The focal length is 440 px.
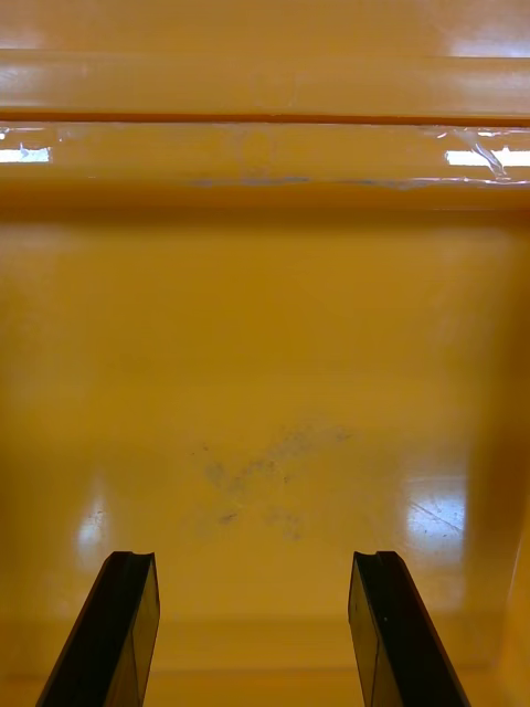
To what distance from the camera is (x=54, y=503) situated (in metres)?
0.225

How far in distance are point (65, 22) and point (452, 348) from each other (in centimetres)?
21.3

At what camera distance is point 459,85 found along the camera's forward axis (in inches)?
4.68

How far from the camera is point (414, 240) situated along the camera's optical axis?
19.4cm

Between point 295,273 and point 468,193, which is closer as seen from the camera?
point 468,193

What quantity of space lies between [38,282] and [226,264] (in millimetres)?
85

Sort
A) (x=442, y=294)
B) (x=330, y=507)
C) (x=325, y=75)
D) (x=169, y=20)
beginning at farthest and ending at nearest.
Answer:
(x=330, y=507)
(x=442, y=294)
(x=169, y=20)
(x=325, y=75)

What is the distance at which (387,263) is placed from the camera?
19.7cm

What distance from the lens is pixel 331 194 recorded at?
5.27 inches

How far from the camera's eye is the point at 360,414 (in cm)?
21.7

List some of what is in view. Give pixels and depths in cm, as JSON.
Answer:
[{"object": "bare bin floor", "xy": [266, 365], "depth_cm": 20.8}]

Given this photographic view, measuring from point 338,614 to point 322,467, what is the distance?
0.098 meters

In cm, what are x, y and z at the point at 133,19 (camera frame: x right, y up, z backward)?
(-4.7, 12.9, -16.6)

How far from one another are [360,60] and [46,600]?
291 mm

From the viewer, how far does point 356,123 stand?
121mm

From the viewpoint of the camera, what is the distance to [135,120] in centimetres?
12.0

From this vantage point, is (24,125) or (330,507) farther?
(330,507)

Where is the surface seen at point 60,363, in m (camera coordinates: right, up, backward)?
(-0.092, -0.005, -0.205)
